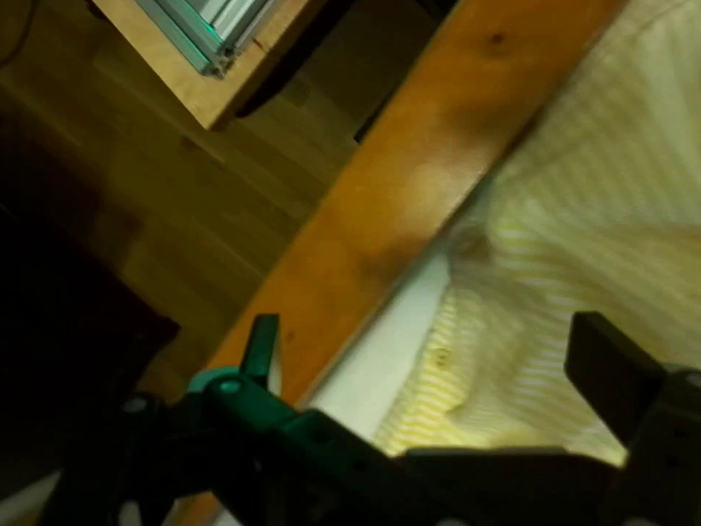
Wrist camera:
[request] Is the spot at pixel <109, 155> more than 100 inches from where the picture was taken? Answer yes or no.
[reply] No
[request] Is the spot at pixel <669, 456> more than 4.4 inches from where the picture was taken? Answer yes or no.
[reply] No
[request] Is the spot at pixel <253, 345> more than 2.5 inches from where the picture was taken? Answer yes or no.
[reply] Yes
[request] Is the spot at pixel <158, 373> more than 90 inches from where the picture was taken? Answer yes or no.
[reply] No
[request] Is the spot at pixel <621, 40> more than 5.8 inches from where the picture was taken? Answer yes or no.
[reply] Yes
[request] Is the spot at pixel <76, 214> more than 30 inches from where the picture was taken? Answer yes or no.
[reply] Yes
